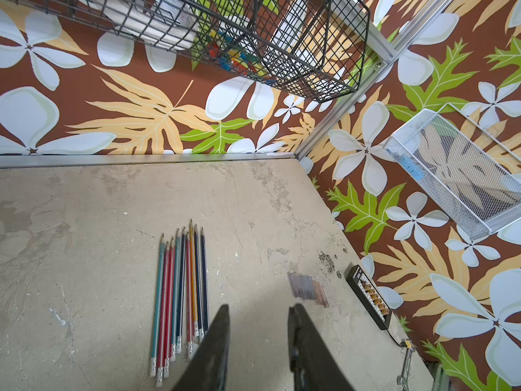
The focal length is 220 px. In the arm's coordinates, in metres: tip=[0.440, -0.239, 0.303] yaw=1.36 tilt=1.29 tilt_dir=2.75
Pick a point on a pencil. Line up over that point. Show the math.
Pencil: pixel (159, 273)
Spot straight below the gripper: (136, 385)
Gap right in the image: about -0.014 m, after correcting for the viewing angle (in raw pixels, the point is right of the landing spot)
Gap up in the image: about 0.128 m
Image right, in the arm's axes = (cos(yaw), sin(yaw)) = (cos(1.36), sin(1.36)) = (0.209, 0.978)
Image up, in the arm's axes = (-sin(yaw), cos(yaw)) = (-0.978, 0.209)
Move = gap right * image right + gap up * image up = -0.014 * (0.209, 0.978) + 0.128 * (-0.978, 0.209) = (-0.128, 0.013) m
Target = tip + move = (0.440, -0.239) + (-0.128, 0.013) = (0.312, -0.226) m
Distance to move = sqrt((-0.128)^2 + 0.013^2) = 0.129 m
Lined up before the move (within 0.02 m)? 0.129 >= 0.02, so no
